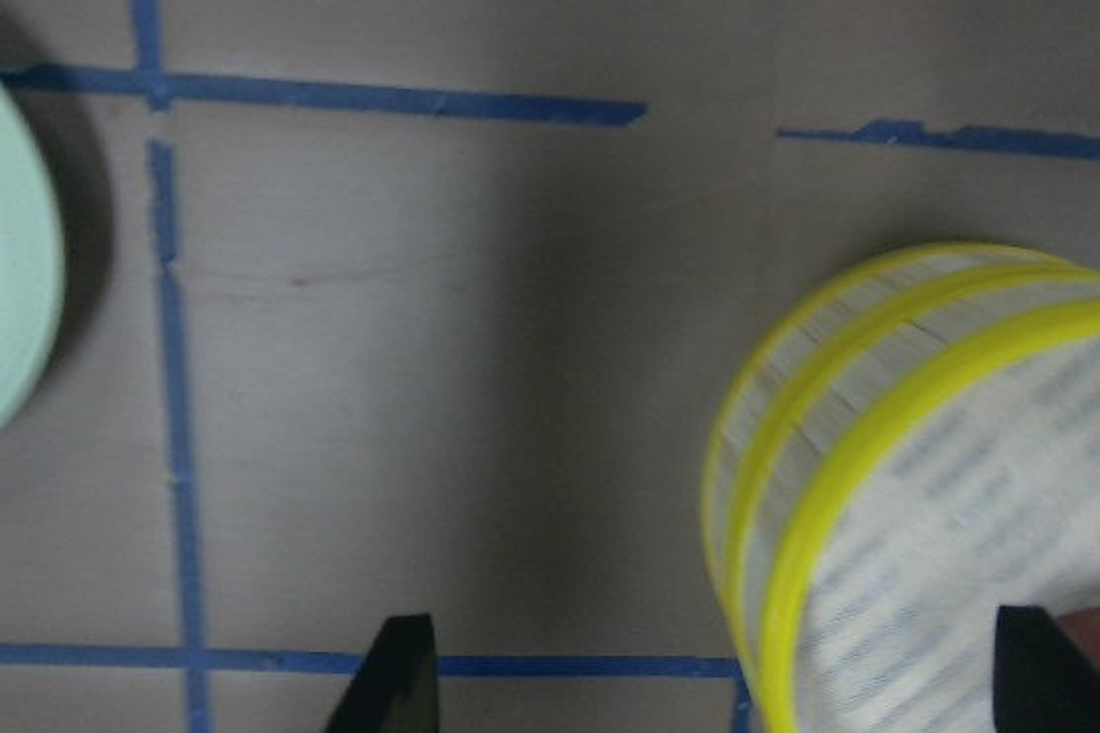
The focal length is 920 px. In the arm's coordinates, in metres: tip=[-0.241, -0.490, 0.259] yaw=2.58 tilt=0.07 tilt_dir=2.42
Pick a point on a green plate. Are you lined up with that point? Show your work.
Green plate: pixel (32, 253)
Where the gripper would land: (629, 359)
Gap right in the picture ≈ -0.252 m
Gap up in the picture ≈ 0.057 m
Picture right, in the arm's axes = (cos(yaw), sin(yaw)) = (cos(2.58), sin(2.58)) = (-0.846, 0.533)
Picture up, in the arm's axes = (-sin(yaw), cos(yaw)) = (-0.533, -0.846)
Move = gap right × picture right + gap up × picture up = -0.252 × (-0.846, 0.533) + 0.057 × (-0.533, -0.846) = (0.183, -0.183) m
New position = tip + move = (-0.241, -0.490) + (0.183, -0.183) = (-0.058, -0.673) m
Length of the move = √(0.183² + (-0.183)²) = 0.259 m
Lined up (within 0.02 m)? 0.259 ≥ 0.02, so no
